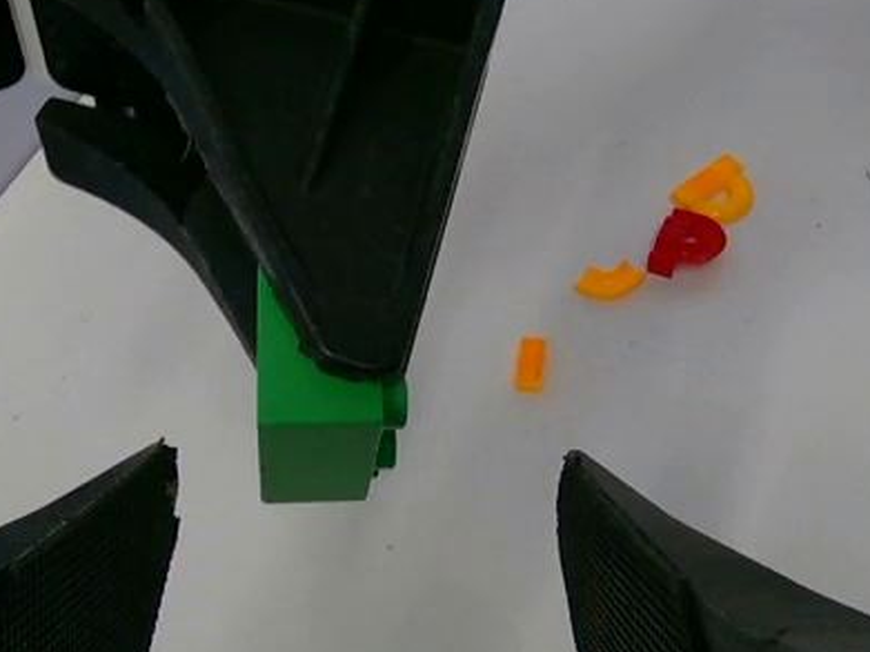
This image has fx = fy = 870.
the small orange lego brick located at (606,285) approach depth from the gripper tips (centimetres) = 29.9
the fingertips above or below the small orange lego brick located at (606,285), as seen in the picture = below
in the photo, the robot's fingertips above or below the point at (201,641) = above
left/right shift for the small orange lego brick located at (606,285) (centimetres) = 13.0 to the right
